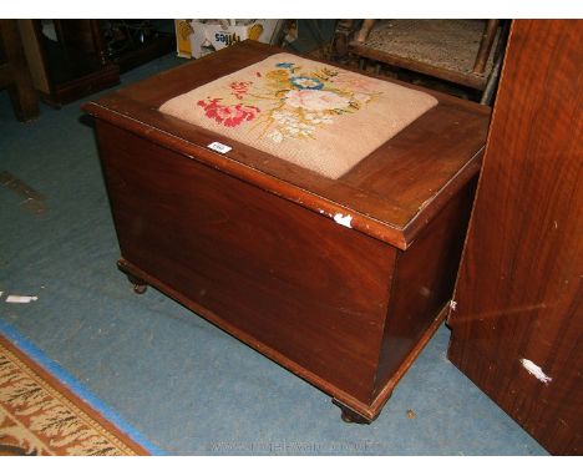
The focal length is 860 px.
Prompt: What is the depth value of the spot at <113, 288>? No need to be exact. Write numbers in words.
Response: one hundred seventy centimetres

Prompt: How far does the camera sit from the mahogany box ottoman? No need to be exact. Write numbers in words.
Response: one hundred twenty-six centimetres

Prompt: What distance is the hinged wooden lid from the camera at? No need to be exact. Write numbers in words.
Response: one hundred twenty-two centimetres

Prompt: I need to know if the spot at <153, 206> is closer than 100 centimetres to the camera.
Response: nope

Prompt: Taking 100 centimetres as the threshold, is the cardboard box at <228, 34> beyond it from the camera?
Response: yep

